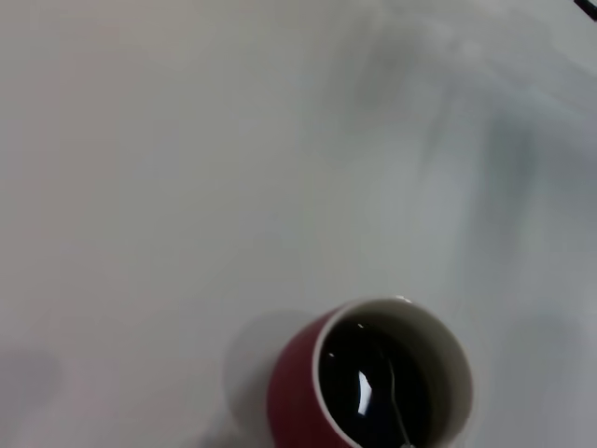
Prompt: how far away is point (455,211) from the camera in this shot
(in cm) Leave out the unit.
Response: 42.3

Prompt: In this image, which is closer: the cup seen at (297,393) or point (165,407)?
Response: cup seen at (297,393)

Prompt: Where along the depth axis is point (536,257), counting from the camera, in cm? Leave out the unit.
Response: 42.2

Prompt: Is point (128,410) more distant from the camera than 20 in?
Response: Nope

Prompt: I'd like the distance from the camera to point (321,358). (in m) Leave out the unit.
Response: 0.329

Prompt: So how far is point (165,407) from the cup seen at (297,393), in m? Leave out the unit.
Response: 0.084

